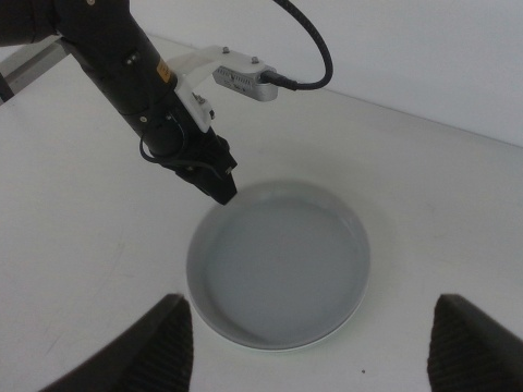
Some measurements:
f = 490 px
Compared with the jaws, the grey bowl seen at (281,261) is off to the left.
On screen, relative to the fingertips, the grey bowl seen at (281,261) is higher.
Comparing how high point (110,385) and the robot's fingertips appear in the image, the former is lower.
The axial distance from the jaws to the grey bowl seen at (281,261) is 0.36 m.
